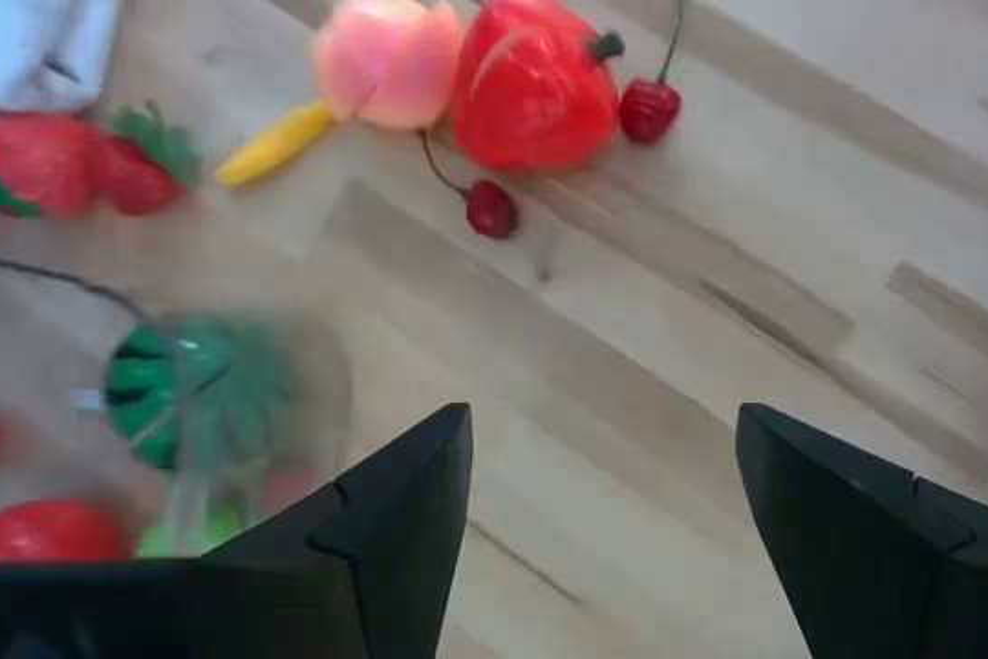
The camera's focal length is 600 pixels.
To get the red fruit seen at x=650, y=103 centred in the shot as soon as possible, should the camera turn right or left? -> right
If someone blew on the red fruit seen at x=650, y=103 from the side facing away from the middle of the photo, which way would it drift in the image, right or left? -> left
